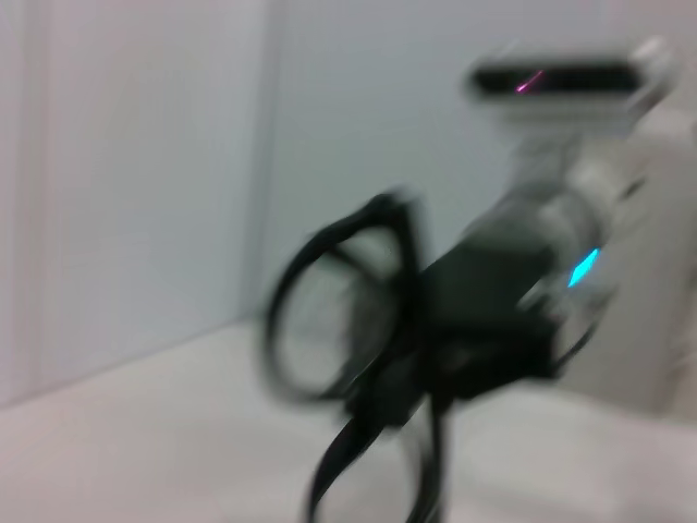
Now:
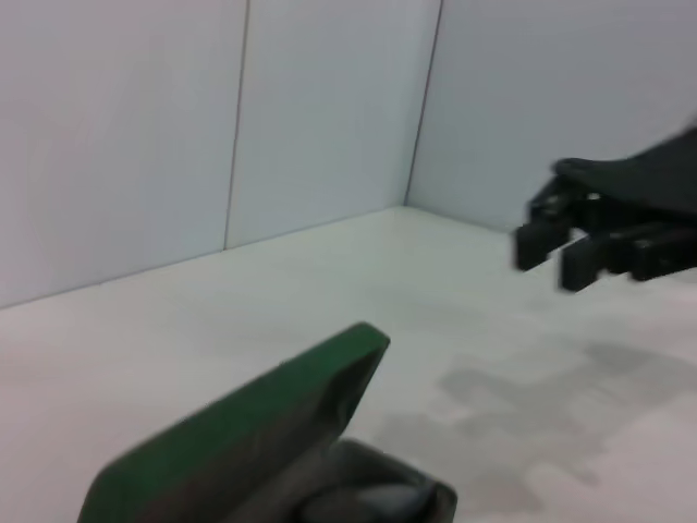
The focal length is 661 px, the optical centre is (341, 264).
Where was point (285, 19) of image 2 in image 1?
[88, 139]
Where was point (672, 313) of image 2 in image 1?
[512, 432]
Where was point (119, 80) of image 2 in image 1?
out of view
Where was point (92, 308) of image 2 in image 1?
out of view
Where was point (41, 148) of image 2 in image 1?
out of view
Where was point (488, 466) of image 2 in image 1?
out of view
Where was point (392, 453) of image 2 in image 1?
out of view
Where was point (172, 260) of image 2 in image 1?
out of view
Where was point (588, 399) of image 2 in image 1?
out of view
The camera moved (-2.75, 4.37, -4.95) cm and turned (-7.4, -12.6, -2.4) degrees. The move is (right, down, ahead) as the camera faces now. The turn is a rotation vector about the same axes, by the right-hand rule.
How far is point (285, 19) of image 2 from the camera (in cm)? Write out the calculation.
Same point in image 1: (88, 139)
Lens distortion: small
With the camera's turn undone = (88, 139) rotated by (7.4, 12.6, 2.4) degrees = (246, 50)
Disparity in x = 246 − 285 = -39 px
Pixels from centre = 246 − 341 = -95 px
Depth = (focal length × move right − pixels from centre × move ahead) ÷ disparity = (661 × (-2.75) − (-95) × (-4.95)) ÷ (-39) = (-1817.75 − 470.25) ÷ (-39) = -2288 ÷ (-39) = 58.7 cm
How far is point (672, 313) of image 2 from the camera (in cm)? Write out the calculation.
Same point in image 1: (512, 432)
Lens distortion: small
With the camera's turn undone = (512, 432) rotated by (7.4, 12.6, 2.4) degrees = (666, 364)
Disparity in y = 364 − 313 = 51 px
Pixels from centre = 364 − 264 = 100 px
Depth = (focal length × move down − pixels from centre × move ahead) ÷ disparity = (661 × 4.37 − 100 × (-4.95)) ÷ 51 = (2888.57 − (-495)) ÷ 51 = 3383.57 ÷ 51 = 66.3 cm
